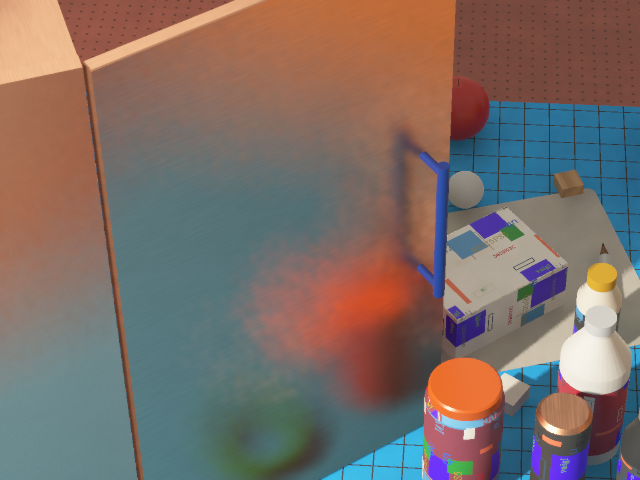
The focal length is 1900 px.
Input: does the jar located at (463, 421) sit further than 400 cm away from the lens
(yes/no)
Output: no
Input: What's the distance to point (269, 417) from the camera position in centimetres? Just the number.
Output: 179
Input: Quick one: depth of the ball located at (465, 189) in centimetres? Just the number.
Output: 215
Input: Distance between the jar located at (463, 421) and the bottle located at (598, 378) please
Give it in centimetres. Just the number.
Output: 14
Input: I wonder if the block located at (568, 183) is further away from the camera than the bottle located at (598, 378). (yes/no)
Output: yes
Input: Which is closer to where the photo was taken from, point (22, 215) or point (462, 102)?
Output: point (22, 215)
